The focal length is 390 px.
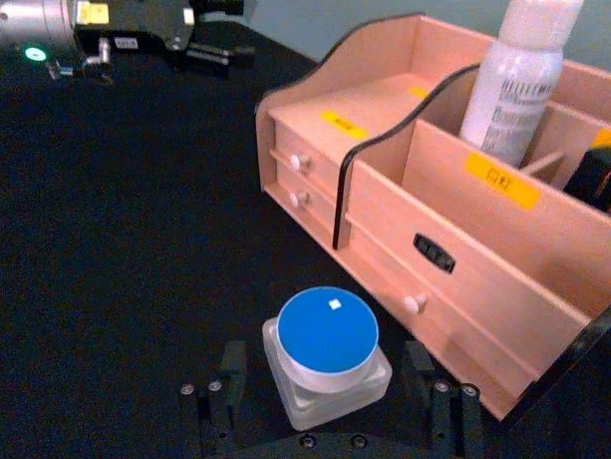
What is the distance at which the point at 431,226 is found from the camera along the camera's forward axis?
22.5 centimetres

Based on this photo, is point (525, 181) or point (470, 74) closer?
point (525, 181)

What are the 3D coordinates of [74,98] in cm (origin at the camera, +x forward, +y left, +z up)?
(51.9, 30.8, 17.5)

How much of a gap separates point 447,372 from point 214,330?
156mm

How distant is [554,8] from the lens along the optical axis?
0.658 ft

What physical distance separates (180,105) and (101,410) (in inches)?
15.75

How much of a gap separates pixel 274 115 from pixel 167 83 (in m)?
0.32

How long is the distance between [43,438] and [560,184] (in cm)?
35.6

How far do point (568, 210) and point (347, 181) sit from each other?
132 millimetres

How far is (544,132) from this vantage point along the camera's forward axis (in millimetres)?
266

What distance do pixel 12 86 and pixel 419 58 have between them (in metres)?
0.54

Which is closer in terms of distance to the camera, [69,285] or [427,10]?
[69,285]

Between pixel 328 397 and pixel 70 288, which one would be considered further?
pixel 70 288

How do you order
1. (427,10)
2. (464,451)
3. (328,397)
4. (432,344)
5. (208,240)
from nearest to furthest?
(464,451), (328,397), (432,344), (208,240), (427,10)

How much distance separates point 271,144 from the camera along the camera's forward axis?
1.151ft

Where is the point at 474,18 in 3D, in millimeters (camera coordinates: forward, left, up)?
(422, -184, 229)

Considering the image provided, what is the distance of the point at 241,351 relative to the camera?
5.97 inches

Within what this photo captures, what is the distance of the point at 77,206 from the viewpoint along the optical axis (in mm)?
358

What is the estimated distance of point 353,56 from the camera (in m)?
0.35

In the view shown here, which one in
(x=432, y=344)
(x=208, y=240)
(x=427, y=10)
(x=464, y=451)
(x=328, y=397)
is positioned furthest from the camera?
(x=427, y=10)

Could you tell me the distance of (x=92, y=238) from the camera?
327mm

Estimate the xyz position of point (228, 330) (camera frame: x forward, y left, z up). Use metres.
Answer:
(0.268, 0.052, -0.069)

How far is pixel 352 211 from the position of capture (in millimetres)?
286
